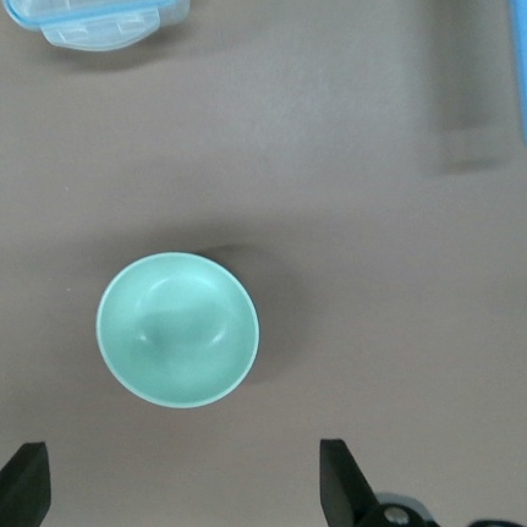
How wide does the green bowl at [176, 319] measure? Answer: Approximately 13.6 cm
